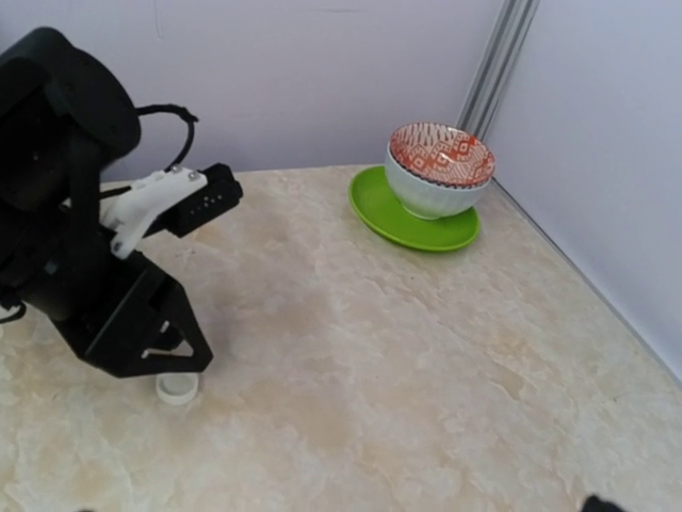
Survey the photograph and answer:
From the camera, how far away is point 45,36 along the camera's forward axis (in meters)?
0.210

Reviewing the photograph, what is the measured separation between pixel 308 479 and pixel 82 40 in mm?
439

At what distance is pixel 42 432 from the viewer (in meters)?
0.326

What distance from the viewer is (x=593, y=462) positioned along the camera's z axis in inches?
16.02

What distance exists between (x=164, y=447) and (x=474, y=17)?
608mm

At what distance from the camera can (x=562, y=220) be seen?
66.0 centimetres

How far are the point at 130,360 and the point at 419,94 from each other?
1.770 feet

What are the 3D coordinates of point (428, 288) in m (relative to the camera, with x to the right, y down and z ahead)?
(0.091, 0.031, 0.524)

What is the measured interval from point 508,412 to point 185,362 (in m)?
0.263

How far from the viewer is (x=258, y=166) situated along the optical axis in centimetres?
67.1

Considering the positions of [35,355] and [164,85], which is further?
[164,85]

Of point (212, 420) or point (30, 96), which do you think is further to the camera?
point (212, 420)

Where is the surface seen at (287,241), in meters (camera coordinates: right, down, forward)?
(-0.047, -0.014, 0.529)

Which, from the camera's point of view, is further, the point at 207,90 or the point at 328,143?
the point at 328,143

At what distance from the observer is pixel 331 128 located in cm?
68.0

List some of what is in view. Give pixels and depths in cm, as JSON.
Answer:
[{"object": "green saucer", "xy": [415, 223], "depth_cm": 59.5}]

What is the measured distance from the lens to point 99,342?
0.895 feet

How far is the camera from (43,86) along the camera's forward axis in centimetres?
20.6
